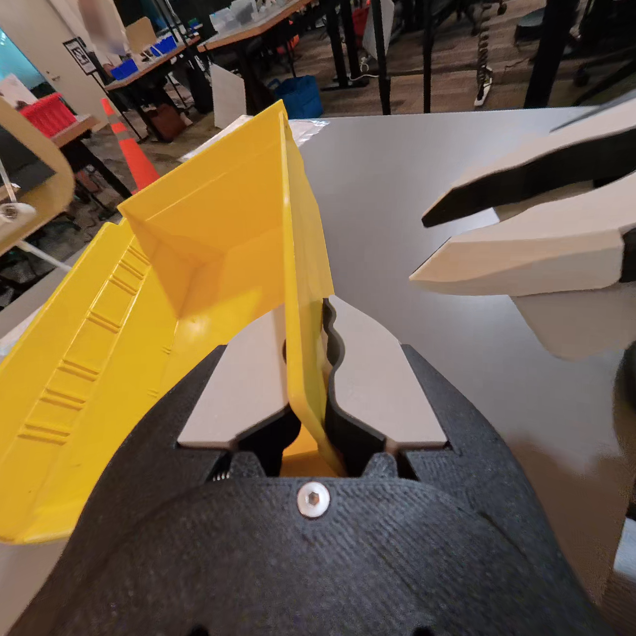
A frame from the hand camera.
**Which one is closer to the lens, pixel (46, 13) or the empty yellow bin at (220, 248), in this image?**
the empty yellow bin at (220, 248)

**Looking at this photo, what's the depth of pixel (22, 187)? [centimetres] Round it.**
around 26 centimetres

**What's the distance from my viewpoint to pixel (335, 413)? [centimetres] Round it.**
around 7 centimetres

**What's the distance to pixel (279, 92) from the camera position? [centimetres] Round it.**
around 234 centimetres

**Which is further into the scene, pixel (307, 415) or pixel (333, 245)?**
pixel (333, 245)

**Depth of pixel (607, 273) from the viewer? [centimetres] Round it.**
around 7 centimetres

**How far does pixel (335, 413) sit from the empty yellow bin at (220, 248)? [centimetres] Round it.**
around 31 centimetres

